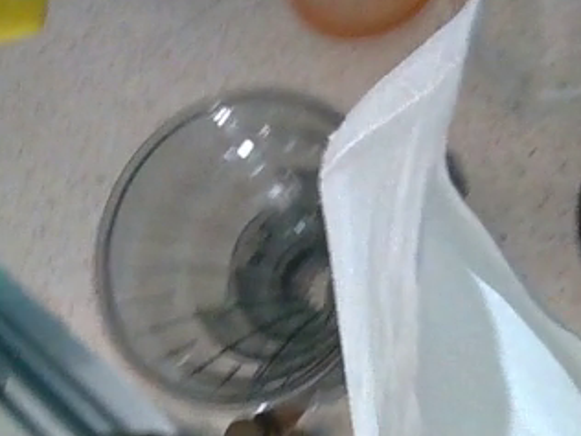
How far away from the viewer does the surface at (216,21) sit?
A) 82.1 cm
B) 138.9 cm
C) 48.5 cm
C
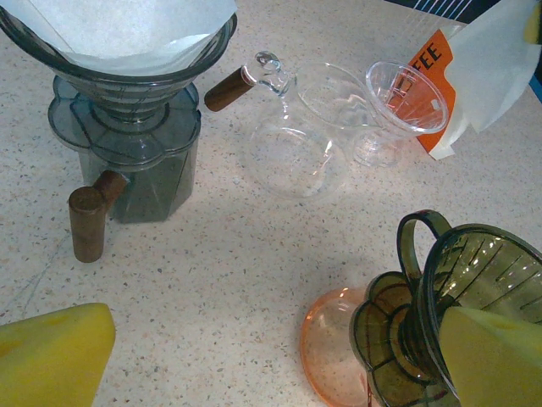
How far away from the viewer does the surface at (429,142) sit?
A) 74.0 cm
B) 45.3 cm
B
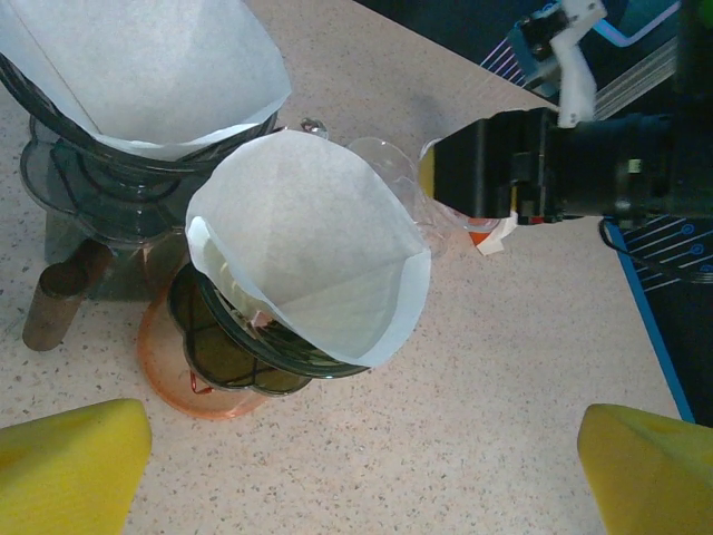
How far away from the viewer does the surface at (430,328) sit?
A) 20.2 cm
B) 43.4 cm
B
